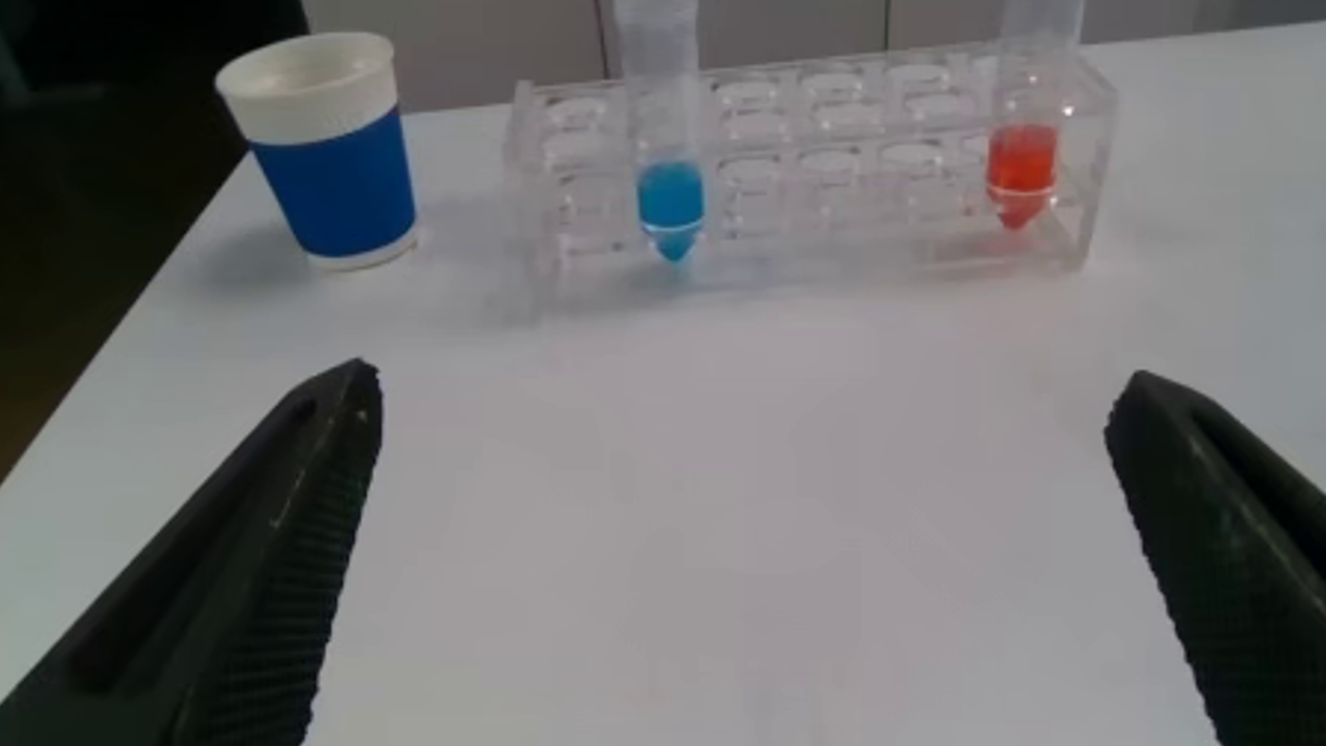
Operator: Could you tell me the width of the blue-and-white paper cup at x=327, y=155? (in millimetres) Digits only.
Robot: 65
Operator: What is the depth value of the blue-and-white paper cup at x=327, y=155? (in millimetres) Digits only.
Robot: 420
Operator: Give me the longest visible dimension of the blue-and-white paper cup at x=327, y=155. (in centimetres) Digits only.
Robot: 10.6
